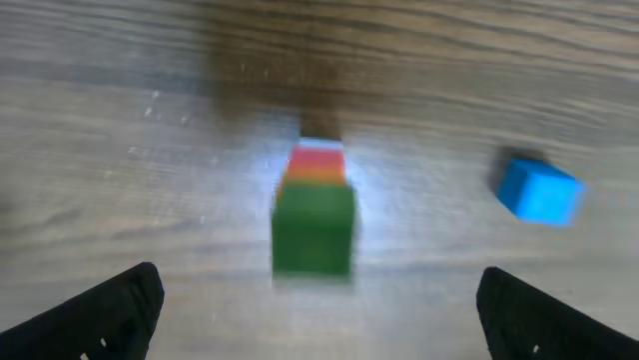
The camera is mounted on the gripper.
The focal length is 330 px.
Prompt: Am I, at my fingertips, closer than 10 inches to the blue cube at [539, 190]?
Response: Yes

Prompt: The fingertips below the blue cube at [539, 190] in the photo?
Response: Yes

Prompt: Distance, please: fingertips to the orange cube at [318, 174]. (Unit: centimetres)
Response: 4.7

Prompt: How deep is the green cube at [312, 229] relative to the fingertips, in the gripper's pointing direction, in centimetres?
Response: 1.2

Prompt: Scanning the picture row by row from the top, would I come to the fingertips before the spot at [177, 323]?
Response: Yes

